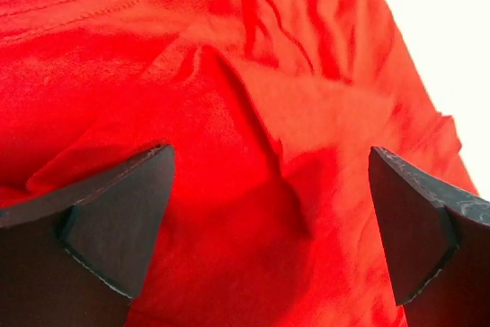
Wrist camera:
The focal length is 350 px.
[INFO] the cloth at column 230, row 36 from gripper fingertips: 58 mm
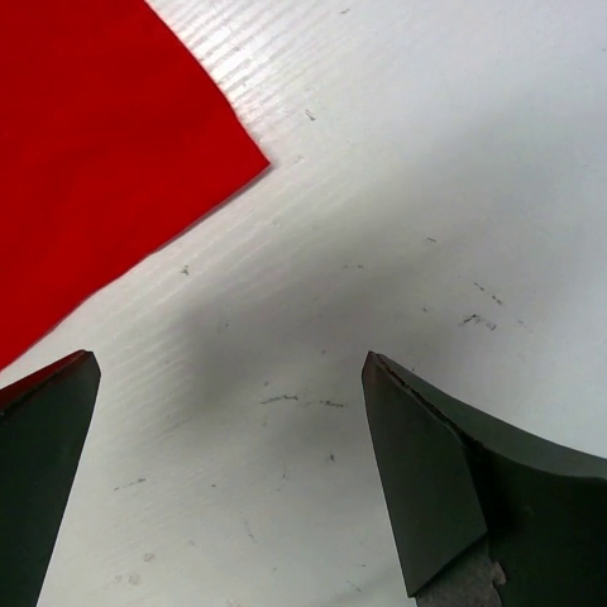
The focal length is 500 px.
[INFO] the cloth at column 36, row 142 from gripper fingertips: 114 mm
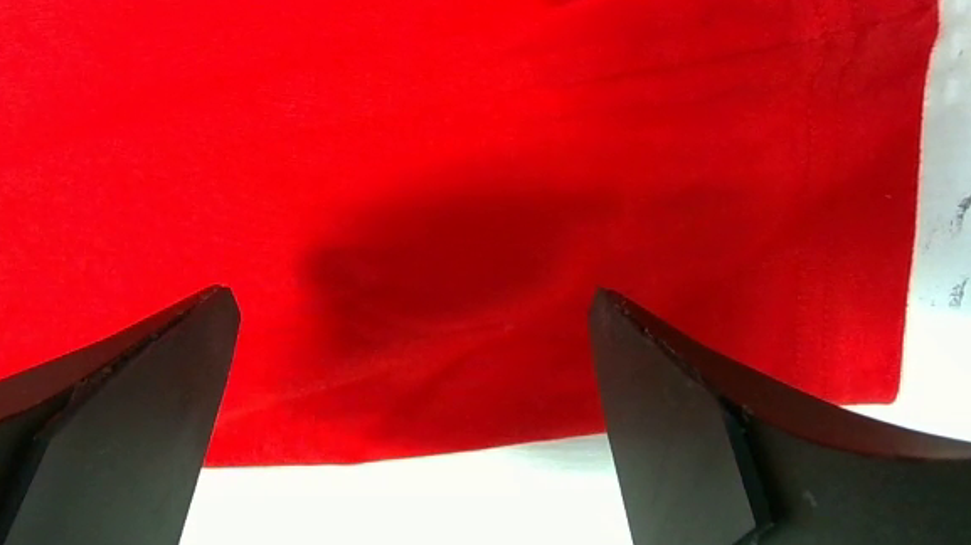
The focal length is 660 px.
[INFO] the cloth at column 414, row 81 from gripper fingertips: 58 mm
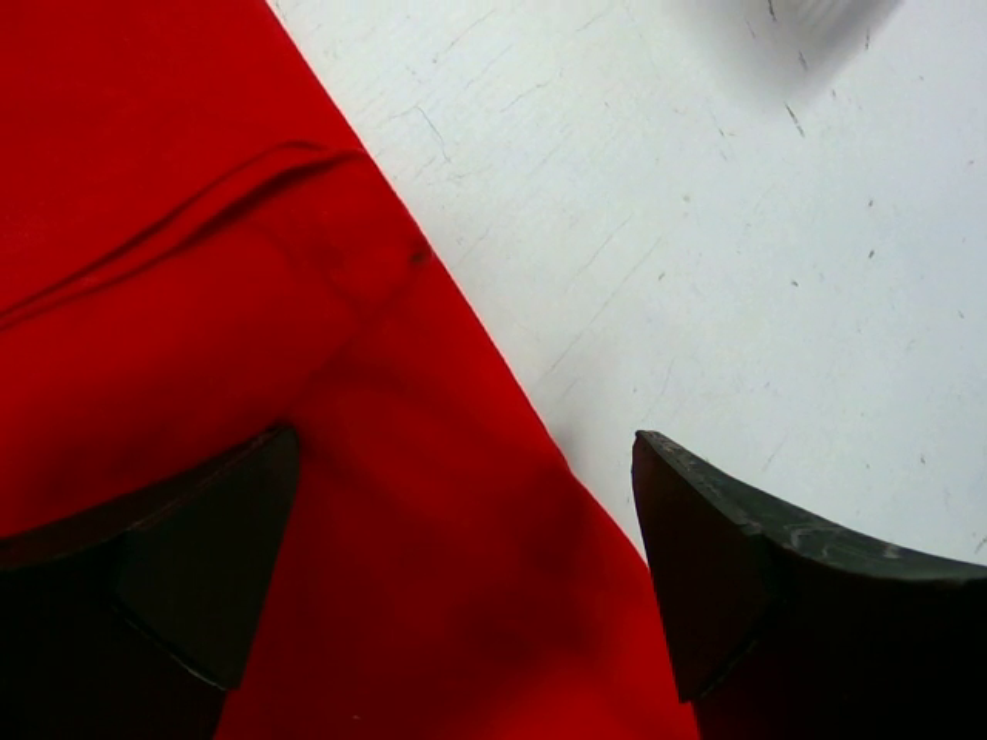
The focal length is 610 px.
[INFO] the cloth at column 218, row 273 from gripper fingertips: 70 mm
